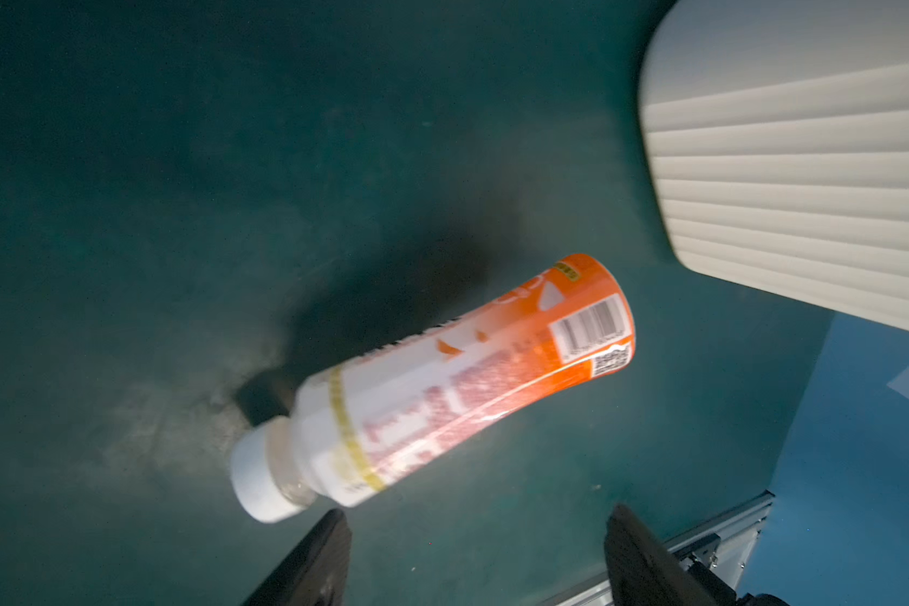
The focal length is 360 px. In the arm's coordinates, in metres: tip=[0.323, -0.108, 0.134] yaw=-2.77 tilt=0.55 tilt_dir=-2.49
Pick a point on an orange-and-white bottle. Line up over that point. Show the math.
Orange-and-white bottle: at (395, 406)
Spot straight below the gripper: (392, 376)
Offset right in the picture ≈ -0.001 m
Offset up in the picture ≈ -0.009 m
Picture right, in the arm's axes = (cos(yaw), sin(yaw)) = (cos(-2.77), sin(-2.77)) = (-0.932, -0.363)
Picture up, in the arm's axes = (-sin(yaw), cos(yaw)) = (0.363, -0.932)
Move = offset right * picture right + offset up * picture up = -0.001 * (-0.932, -0.363) + (-0.009) * (0.363, -0.932) = (-0.002, 0.009) m
Target = tip + move = (0.323, -0.108) + (-0.002, 0.009) = (0.321, -0.099) m
Length of the move = sqrt((-0.002)^2 + 0.009^2) = 0.009 m
Lined up to begin with (within 0.02 m)? 0.009 < 0.02, so yes
